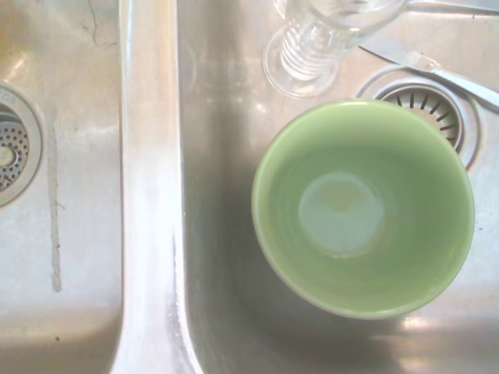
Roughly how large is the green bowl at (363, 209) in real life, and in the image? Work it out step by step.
True span: about 15.4 cm
Edge pixels: (252, 209), (473, 209)
Apparent span = 473 - 252 = 221 px
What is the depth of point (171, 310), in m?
0.207
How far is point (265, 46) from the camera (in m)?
0.412
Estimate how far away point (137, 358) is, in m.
0.205
